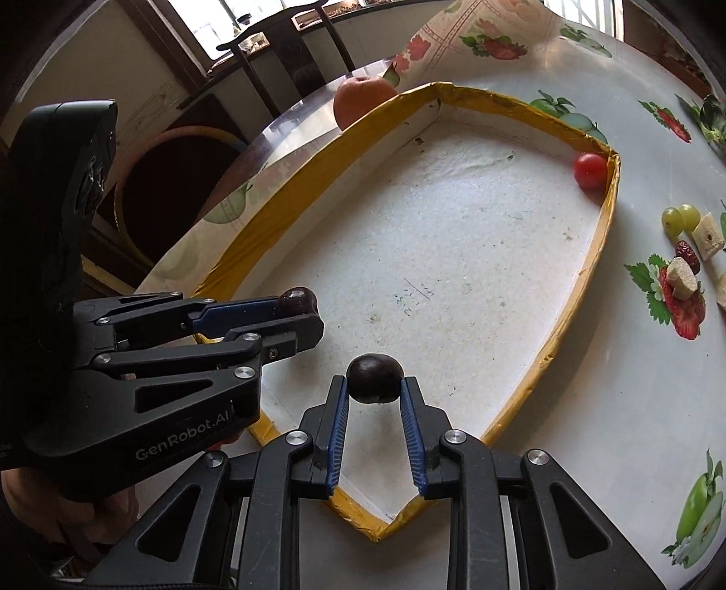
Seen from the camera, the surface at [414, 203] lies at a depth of 7.6 inches.
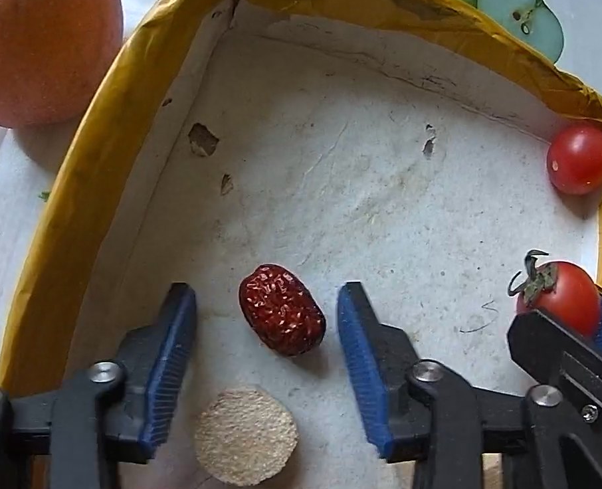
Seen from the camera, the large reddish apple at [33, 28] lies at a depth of 3.4 inches.
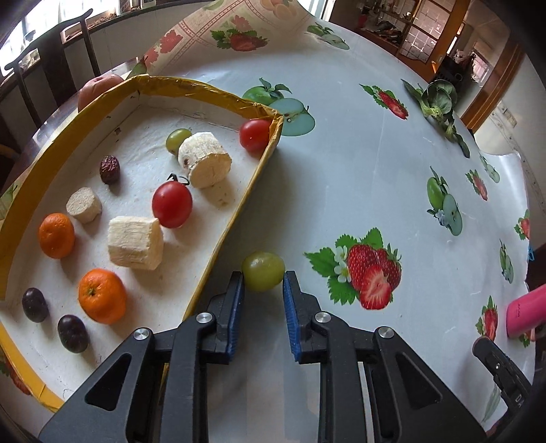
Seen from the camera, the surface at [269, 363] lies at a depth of 4.3 inches.
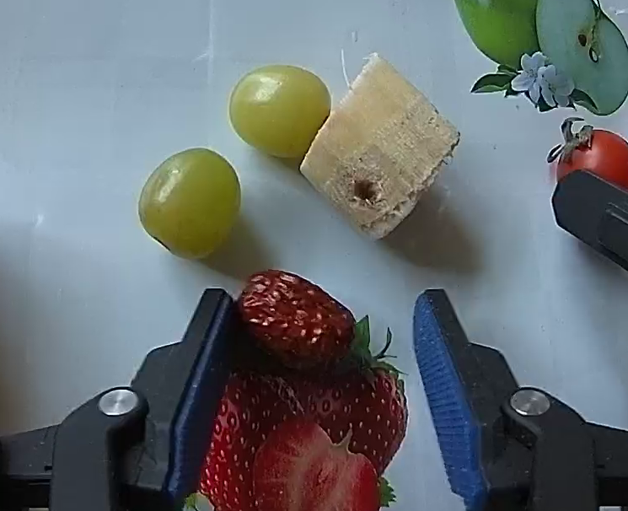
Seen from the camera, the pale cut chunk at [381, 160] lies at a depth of 4.5 inches.
